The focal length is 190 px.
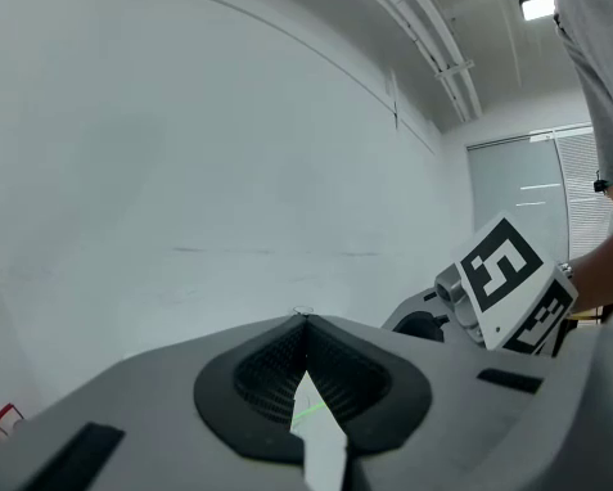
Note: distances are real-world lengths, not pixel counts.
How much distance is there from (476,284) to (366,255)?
3.099ft

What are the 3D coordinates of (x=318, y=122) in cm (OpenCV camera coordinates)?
(5.3, -56.8, 79.2)

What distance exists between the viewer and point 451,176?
1876mm

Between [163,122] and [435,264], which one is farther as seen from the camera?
[435,264]

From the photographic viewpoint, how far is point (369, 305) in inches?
42.66

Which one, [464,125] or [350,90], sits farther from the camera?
[464,125]

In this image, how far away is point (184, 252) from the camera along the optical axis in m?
0.535

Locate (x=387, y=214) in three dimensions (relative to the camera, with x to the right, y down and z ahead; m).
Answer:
(0.506, -0.191, 1.145)

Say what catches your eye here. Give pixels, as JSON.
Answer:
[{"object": "ceiling strip", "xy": [537, 7]}]

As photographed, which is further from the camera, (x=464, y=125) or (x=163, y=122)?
(x=464, y=125)

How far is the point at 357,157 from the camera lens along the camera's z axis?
0.963 meters

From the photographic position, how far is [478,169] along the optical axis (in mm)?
1662

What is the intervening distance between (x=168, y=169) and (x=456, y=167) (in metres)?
2.652

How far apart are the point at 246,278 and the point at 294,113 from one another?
0.697 meters

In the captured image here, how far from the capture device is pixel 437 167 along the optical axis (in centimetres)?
171.9

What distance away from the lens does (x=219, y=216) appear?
58.9 centimetres

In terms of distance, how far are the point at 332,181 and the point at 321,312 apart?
60.8 cm

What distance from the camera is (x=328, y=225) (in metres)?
0.864
